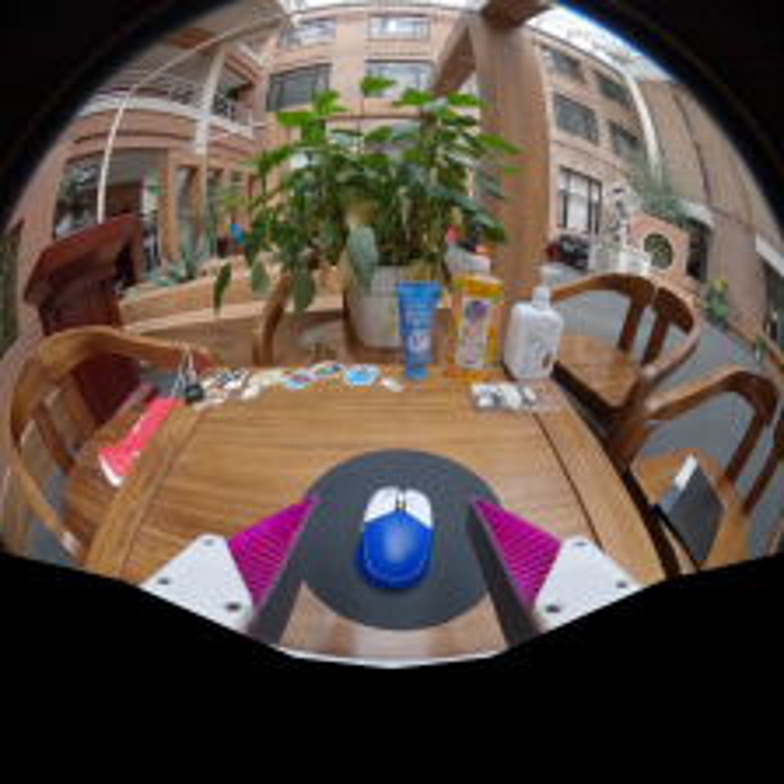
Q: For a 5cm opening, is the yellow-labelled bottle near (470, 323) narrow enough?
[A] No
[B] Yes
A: [A] No
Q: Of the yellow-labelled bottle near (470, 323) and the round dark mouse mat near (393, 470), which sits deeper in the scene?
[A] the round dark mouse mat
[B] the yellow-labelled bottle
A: [B] the yellow-labelled bottle
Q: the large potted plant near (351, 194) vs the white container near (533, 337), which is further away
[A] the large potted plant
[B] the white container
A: [A] the large potted plant
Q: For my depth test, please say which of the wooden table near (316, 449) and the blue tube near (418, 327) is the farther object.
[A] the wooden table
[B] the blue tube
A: [B] the blue tube
